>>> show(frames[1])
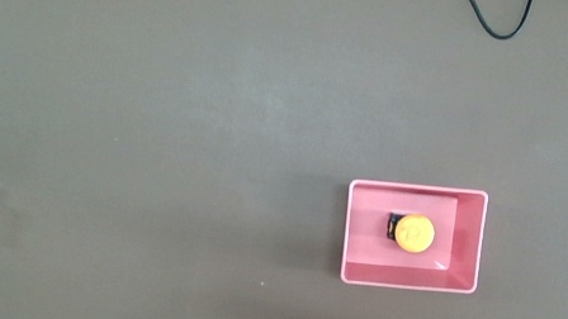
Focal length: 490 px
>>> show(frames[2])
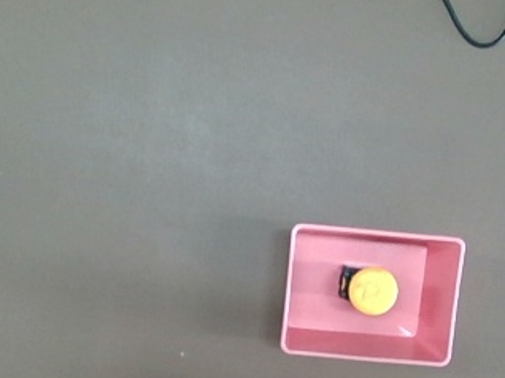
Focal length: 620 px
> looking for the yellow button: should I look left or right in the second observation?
right
